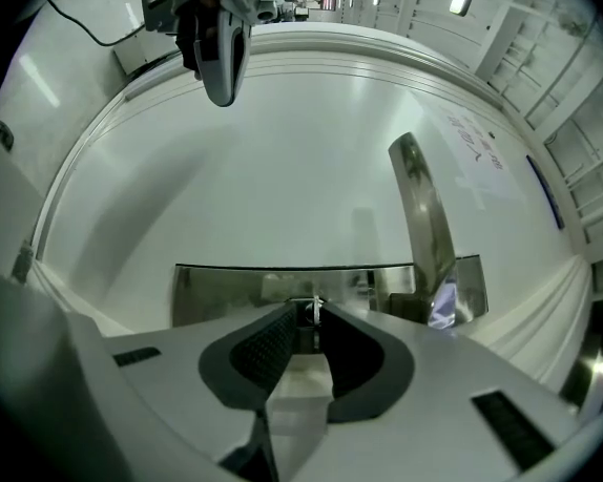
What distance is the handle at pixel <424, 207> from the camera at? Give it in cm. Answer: 7.9cm
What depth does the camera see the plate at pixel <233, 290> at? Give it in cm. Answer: 12.9cm
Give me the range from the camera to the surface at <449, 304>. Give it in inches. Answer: 2.6in
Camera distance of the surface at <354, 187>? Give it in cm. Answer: 16.1cm
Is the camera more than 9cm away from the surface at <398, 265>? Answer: Yep
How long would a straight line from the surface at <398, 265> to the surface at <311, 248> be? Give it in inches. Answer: 3.3in
